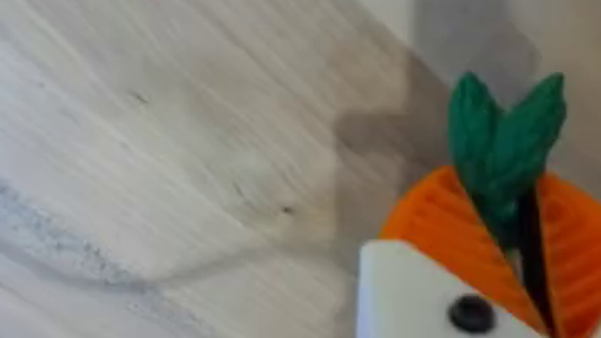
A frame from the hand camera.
- If you stretched a string from the spot at <47, 265> straight to the spot at <600, 81>, how long would it be? Write numbers in words.
- eight inches
- Give an estimate of the distance between the spot at <223, 218> and the spot at <436, 81>. Write numbers in words.
- four inches
- Camera distance of the spot at <223, 218>? Write numbers in words.
- nine inches
- is the spot at <47, 265> further away than 5 inches from cam
- yes
- From this vantage point, how far off is the spot at <49, 209>? Write numbers in words.
- nine inches
